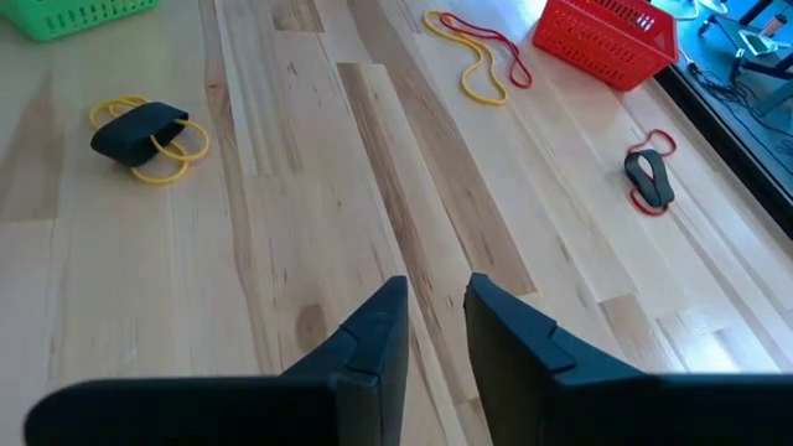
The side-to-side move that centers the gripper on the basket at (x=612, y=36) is 20.3 centimeters to the right.
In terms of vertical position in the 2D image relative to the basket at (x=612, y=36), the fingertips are further down.
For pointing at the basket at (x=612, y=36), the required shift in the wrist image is up.
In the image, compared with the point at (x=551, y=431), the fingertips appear higher.
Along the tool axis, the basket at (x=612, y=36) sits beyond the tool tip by 35.5 centimeters.
